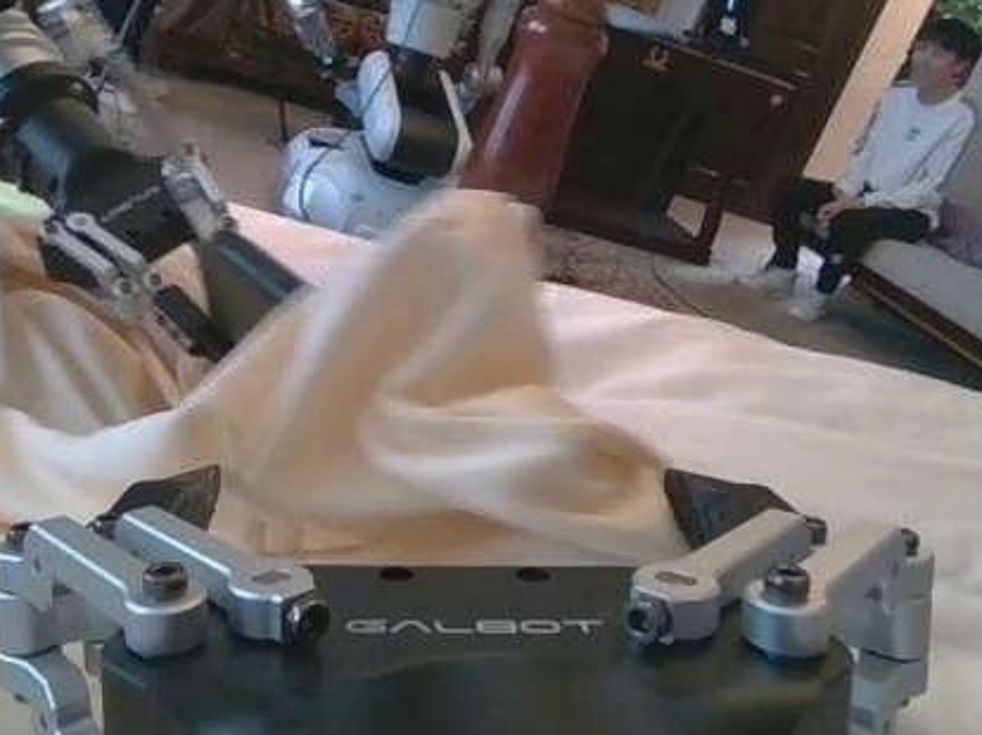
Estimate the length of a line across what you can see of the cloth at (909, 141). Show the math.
Physical size ~ 39.0 cm
Edge pixels: (886, 204), (924, 104)
Size in the image = sqrt((924 - 886)**2 + (204 - 104)**2) = 107 px
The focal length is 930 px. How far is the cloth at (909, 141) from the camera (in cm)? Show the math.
Depth = focal length * physical size / size in the image = 930 * 39.0 / 107 = 339.0 cm
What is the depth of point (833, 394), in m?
0.789
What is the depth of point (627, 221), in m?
3.753
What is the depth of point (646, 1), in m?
5.093
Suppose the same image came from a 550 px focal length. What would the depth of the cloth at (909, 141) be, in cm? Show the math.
Depth = focal length * physical size / size in the image = 550 * 39.0 / 107 = 200.5 cm
